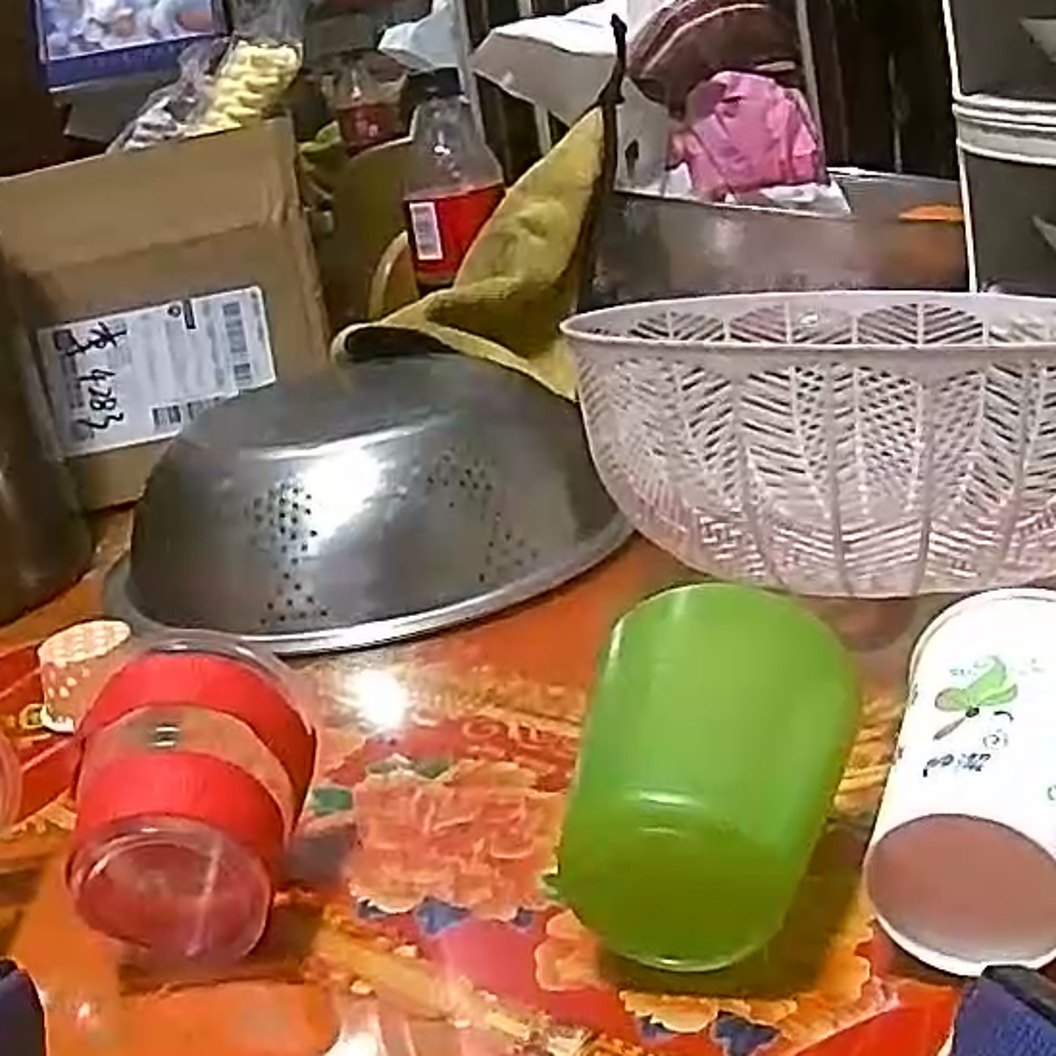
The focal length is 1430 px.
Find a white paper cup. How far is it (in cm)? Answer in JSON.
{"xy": [1026, 733], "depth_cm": 31.5}
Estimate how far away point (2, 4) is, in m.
1.114
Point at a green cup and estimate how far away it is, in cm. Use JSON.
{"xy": [728, 708], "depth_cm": 34.5}
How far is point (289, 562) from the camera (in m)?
0.585
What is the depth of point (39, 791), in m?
0.497
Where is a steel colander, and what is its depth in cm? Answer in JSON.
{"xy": [385, 501], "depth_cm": 58.8}
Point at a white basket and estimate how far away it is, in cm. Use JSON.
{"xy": [856, 439], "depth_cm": 43.6}
